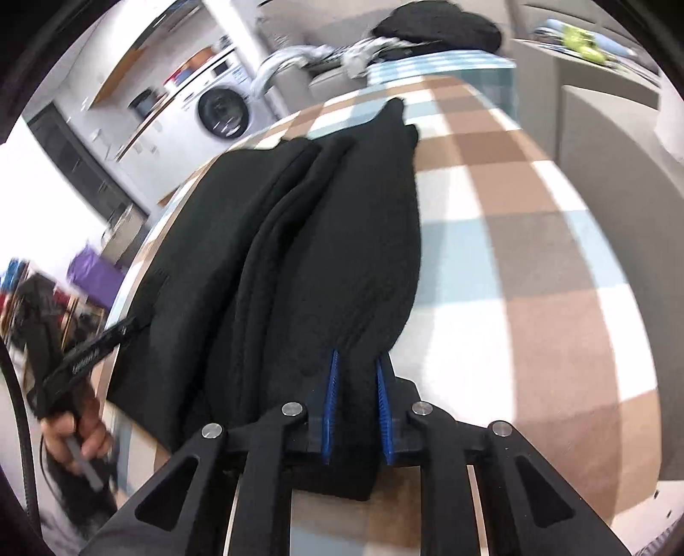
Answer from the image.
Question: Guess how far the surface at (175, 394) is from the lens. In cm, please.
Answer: 14.5 cm

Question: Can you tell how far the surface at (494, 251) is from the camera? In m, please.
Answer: 0.144 m

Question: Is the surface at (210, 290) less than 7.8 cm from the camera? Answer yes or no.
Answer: No

